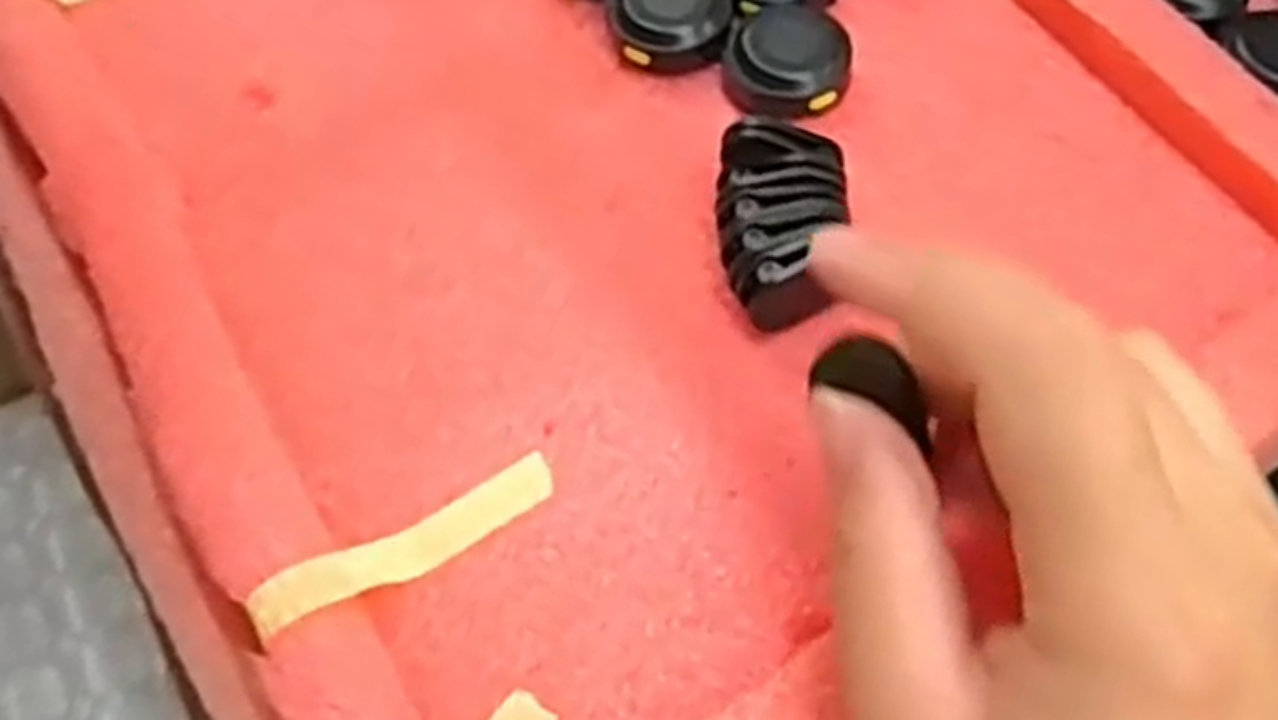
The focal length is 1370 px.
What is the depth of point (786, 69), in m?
0.326
